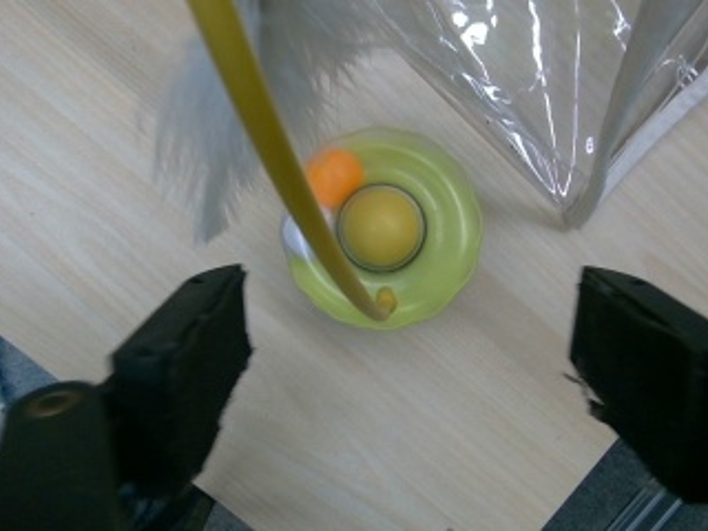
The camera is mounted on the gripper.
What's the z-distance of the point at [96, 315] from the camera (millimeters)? 251
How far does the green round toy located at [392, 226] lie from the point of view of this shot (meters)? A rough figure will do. 0.18
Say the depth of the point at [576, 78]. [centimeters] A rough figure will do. 26
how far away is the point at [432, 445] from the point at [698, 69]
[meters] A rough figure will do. 0.25
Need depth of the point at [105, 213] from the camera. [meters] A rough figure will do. 0.25
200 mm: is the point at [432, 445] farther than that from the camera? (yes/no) Yes.
